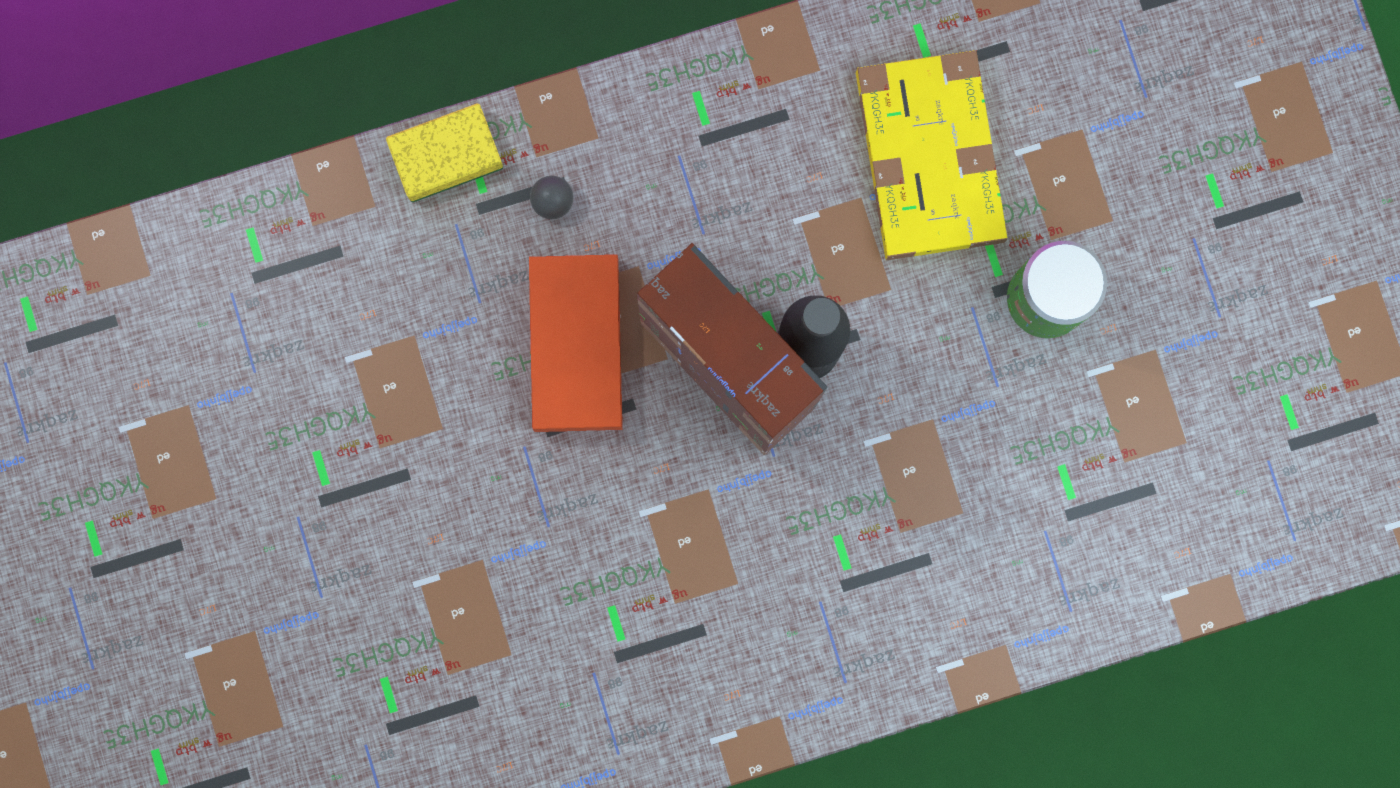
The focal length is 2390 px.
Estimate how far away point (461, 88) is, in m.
3.099
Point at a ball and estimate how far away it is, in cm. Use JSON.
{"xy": [551, 197], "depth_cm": 216.2}
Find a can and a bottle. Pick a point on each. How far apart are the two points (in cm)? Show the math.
Can: at (1057, 289), depth ≈ 208.7 cm
Bottle: at (816, 332), depth ≈ 195.9 cm
Offset in the image plane ≈ 22.0 cm
Depth offset = 208.7 − 195.9 = 12.8 cm
Total distance = √(offset in the image plane² + depth offset²) = √(22.0² + 12.8²) = 25.5 cm
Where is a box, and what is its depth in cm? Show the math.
Position in the image: (728, 349)
Edge pixels: (658, 273), (797, 423)
Size in the image = √((797 − 658)² + (423 − 273)²) = 205 px
Actual size ≈ 17.0 cm
Depth = focal length × actual size / size in the image = 2390 × 17.0 / 205 = 198.2 cm
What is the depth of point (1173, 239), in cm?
220.3
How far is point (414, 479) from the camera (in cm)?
217.6
